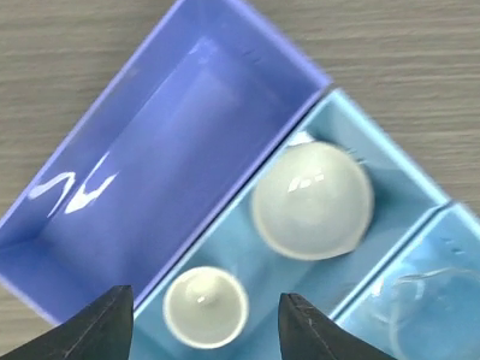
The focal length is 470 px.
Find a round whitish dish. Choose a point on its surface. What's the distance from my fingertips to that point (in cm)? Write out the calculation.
Where the fingertips would meet: at (203, 303), depth ≈ 14.9 cm
Round whitish dish: at (313, 201), depth ≈ 26.9 cm
Forward = object depth - fingertip depth = 26.9 - 14.9 = 12.0 cm
Right of the fingertips ≈ 6.0 cm
Down from the fingertips ≈ -4.3 cm
Straight-line distance = sqrt(forward^2 + right^2 + down^2) = sqrt(12.0^2 + 6.0^2 + (-4.3)^2) = 14.1 cm
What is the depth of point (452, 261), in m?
0.272
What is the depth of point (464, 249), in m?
0.241
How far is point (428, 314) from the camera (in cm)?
28.4
